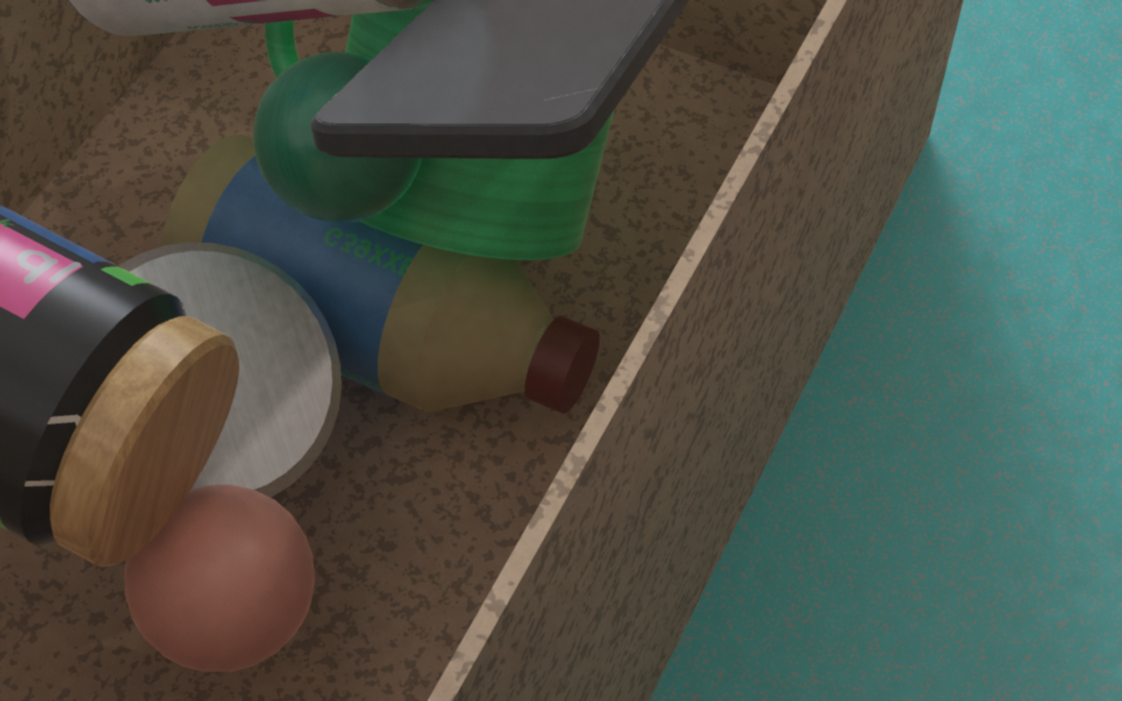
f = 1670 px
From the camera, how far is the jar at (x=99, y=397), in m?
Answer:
0.408 metres.
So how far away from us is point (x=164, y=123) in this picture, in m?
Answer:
0.659 metres.
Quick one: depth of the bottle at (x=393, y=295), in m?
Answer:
0.537 metres.
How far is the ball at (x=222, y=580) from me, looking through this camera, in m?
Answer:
0.455 metres.
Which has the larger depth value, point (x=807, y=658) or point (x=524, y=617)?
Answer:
Point (x=807, y=658).
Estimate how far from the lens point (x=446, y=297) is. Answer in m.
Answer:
0.535 metres.
